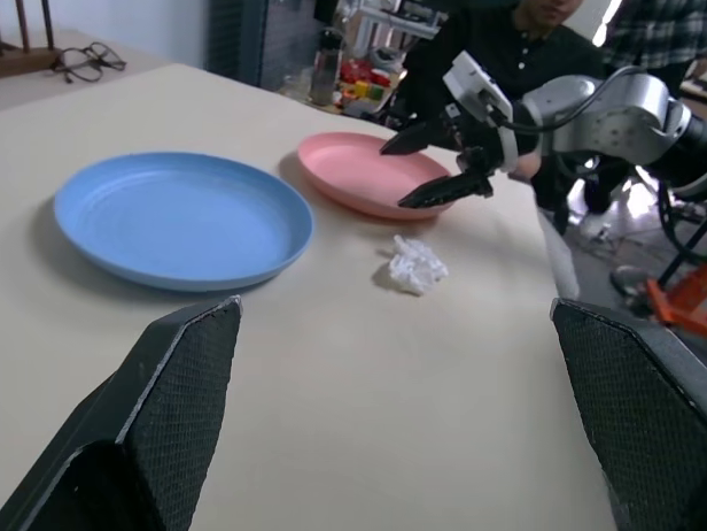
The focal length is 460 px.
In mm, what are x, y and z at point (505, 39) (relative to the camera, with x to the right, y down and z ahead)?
(355, -528, 1046)

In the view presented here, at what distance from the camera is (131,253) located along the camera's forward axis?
330 millimetres

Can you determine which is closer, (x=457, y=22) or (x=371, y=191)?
(x=371, y=191)

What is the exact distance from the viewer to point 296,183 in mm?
487

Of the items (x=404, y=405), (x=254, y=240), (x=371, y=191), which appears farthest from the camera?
(x=371, y=191)

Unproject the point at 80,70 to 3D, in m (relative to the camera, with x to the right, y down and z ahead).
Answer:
(-0.389, -0.278, 0.636)

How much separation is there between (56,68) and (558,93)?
630 millimetres

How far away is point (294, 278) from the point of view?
35.5 cm

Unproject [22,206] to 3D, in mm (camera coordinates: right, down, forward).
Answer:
(-262, -47, 353)

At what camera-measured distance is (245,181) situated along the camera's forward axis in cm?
42.9

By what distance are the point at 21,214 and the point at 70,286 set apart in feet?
0.34

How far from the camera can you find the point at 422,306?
36.9 cm

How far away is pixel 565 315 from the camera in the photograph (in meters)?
0.10

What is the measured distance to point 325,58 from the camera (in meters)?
1.14

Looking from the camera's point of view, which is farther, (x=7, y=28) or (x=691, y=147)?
(x=7, y=28)

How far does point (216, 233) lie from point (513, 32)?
38.20 inches

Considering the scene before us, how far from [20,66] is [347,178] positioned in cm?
44.6

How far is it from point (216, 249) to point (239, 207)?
68mm

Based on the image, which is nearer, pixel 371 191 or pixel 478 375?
pixel 478 375

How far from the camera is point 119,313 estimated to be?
28.5 centimetres

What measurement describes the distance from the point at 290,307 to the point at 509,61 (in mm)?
972

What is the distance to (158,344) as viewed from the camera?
2.80 inches

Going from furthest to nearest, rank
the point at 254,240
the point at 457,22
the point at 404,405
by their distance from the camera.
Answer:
the point at 457,22 → the point at 254,240 → the point at 404,405
